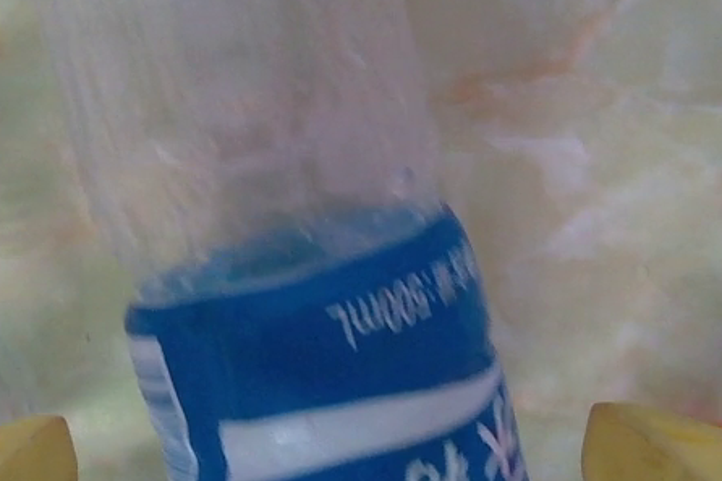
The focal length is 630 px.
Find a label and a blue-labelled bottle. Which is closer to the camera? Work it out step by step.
Label: at (329, 370), depth ≈ 8.8 cm
Blue-labelled bottle: at (256, 114), depth ≈ 14.7 cm
Comparison: 8.8 < 14.7
Closer: label
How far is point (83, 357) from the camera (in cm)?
15.3
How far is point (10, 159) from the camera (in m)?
0.149
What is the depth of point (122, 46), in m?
0.146
